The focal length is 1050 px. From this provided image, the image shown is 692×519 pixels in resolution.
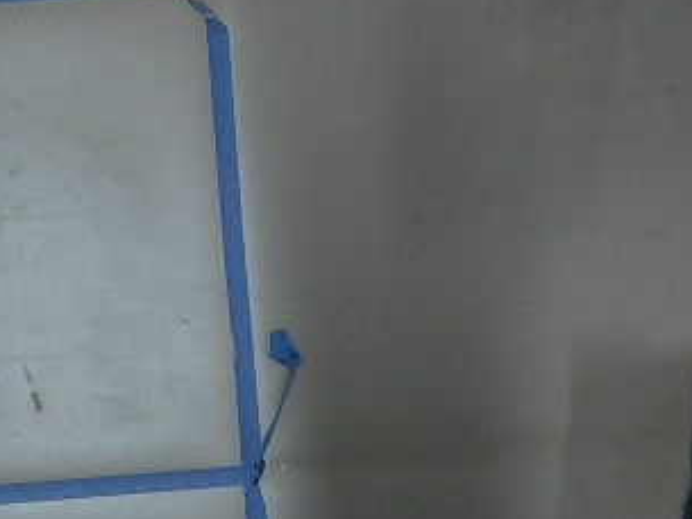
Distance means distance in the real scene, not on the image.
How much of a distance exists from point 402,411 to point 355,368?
0.032 metres

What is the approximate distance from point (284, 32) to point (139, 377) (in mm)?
178

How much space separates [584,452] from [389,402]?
98 mm

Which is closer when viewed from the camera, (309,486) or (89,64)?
(89,64)

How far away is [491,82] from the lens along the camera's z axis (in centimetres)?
49.6

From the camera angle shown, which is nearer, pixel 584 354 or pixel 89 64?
pixel 89 64

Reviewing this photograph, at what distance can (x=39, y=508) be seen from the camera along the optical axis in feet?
1.672

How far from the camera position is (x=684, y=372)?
0.525m

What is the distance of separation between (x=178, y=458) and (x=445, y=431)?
0.131 meters

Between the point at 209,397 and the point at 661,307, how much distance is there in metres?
0.220

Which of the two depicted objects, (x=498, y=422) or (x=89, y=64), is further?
(x=498, y=422)

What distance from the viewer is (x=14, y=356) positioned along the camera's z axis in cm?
49.7

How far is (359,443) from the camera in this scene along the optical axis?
0.517m

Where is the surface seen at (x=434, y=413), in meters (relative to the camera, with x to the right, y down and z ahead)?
(0.042, 0.075, 0.518)

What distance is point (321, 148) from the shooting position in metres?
0.494

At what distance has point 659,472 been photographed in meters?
0.532

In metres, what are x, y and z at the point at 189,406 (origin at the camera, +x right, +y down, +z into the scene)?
(-0.076, 0.072, 0.508)

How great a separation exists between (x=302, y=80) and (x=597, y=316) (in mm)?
180

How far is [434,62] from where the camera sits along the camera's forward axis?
492mm

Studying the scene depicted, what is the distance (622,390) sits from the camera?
0.524m

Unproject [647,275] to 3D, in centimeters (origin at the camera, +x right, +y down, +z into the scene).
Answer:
(14.3, 0.7, 51.6)
